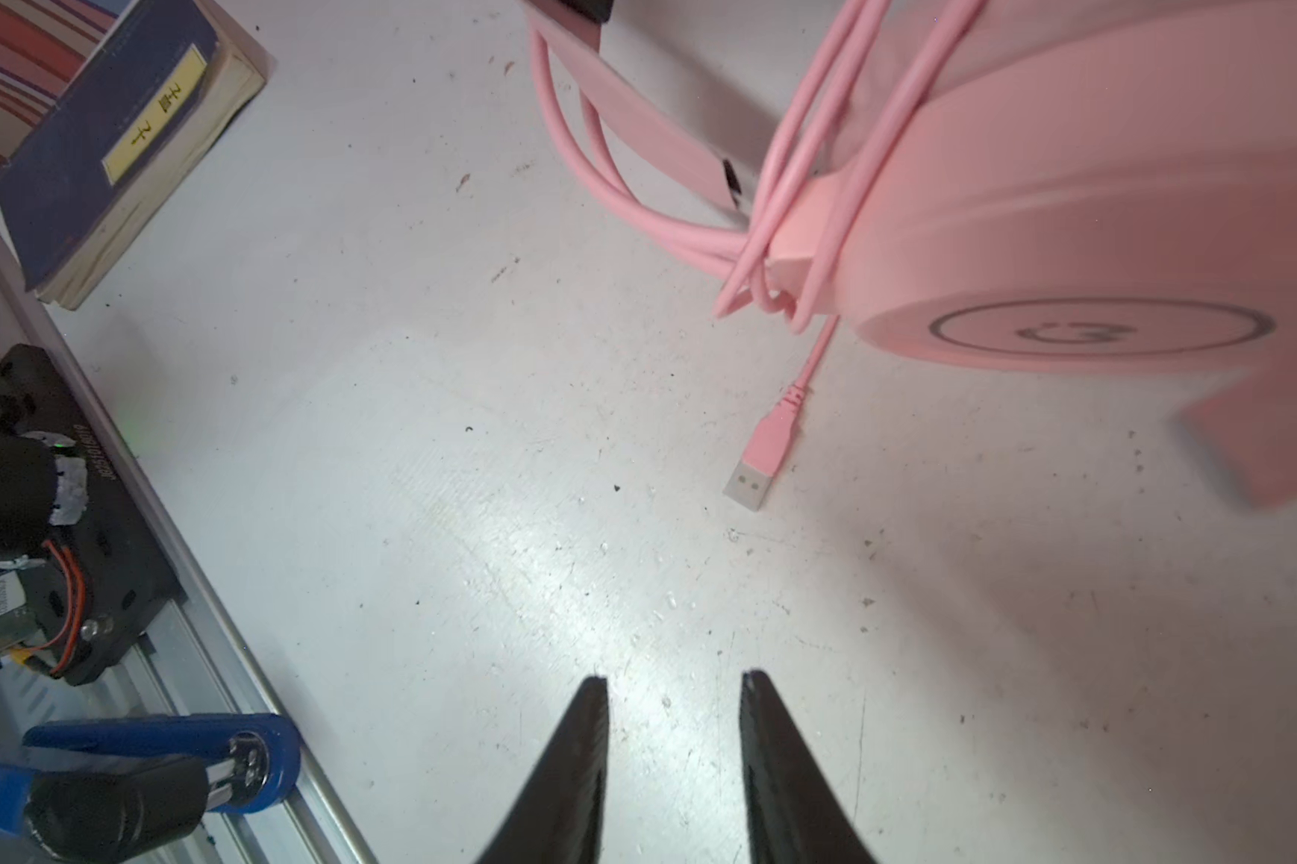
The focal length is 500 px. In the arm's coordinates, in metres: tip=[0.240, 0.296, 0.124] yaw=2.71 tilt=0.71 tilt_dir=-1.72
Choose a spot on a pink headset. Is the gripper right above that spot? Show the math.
Pink headset: at (1118, 157)
Where the gripper would land: (731, 608)
Error right in the picture ≈ 0.066 m
Error up in the picture ≈ 0.072 m
Picture right, in the arm's axes = (cos(yaw), sin(yaw)) = (cos(2.71), sin(2.71)) = (-0.908, 0.418)
Picture up, in the arm's axes = (-sin(yaw), cos(yaw)) = (-0.418, -0.908)
Move = error right * picture right + error up * picture up = 0.066 * (-0.908, 0.418) + 0.072 * (-0.418, -0.908) = (-0.090, -0.038) m
New position = tip + move = (0.240, 0.296) + (-0.090, -0.038) = (0.150, 0.258) m
Length of the move = sqrt((-0.090)^2 + (-0.038)^2) = 0.098 m
Lined up (within 0.02 m)? 0.098 >= 0.02, so no
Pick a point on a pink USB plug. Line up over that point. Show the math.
Pink USB plug: at (770, 442)
Where the gripper would land: (731, 608)
Error right in the picture ≈ 0.018 m
Error up in the picture ≈ 0.061 m
Picture right, in the arm's axes = (cos(yaw), sin(yaw)) = (cos(2.71), sin(2.71)) = (-0.908, 0.418)
Picture up, in the arm's axes = (-sin(yaw), cos(yaw)) = (-0.418, -0.908)
Move = error right * picture right + error up * picture up = 0.018 * (-0.908, 0.418) + 0.061 * (-0.418, -0.908) = (-0.042, -0.048) m
New position = tip + move = (0.240, 0.296) + (-0.042, -0.048) = (0.198, 0.248) m
Length of the move = sqrt((-0.042)^2 + (-0.048)^2) = 0.064 m
Already lined up (within 0.02 m)? 0.064 >= 0.02, so no
